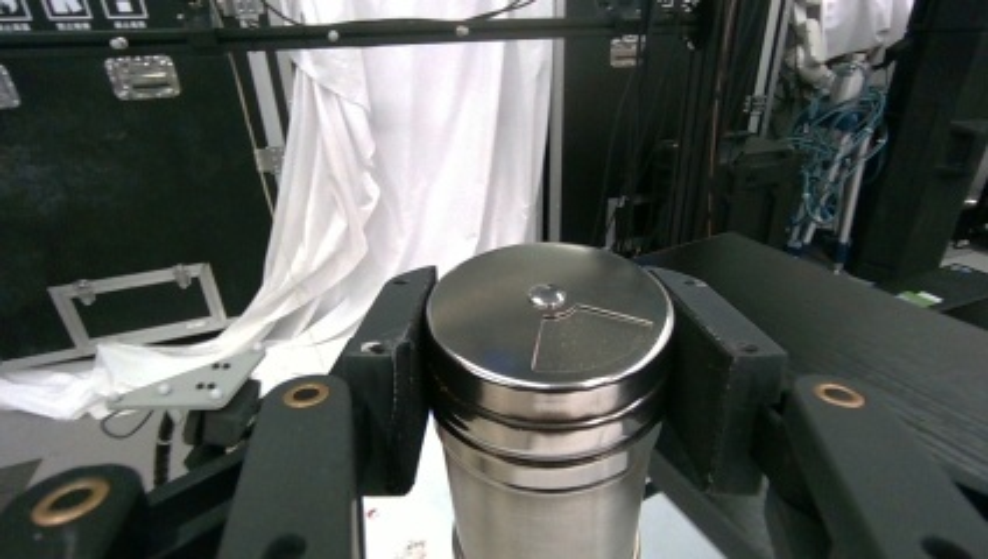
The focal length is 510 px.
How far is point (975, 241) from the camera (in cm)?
238.3
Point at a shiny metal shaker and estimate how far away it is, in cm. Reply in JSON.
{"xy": [551, 315], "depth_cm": 8.3}
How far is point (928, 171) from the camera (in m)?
1.871
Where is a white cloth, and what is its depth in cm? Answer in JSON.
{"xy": [415, 145], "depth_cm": 170.6}
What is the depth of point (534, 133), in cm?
178.7
